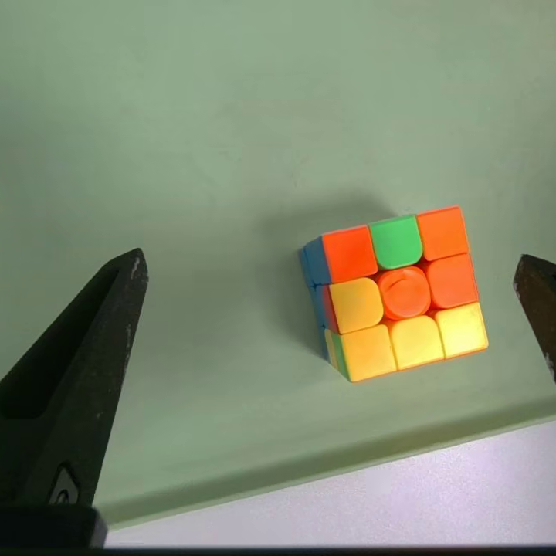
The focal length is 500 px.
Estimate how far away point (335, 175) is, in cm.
23.8
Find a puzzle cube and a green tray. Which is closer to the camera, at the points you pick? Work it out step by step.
Puzzle cube: at (403, 293), depth ≈ 18.2 cm
Green tray: at (200, 140), depth ≈ 23.2 cm
Depths: 18.2 < 23.2
Closer: puzzle cube
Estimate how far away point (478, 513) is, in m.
0.242
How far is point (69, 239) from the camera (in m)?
0.225
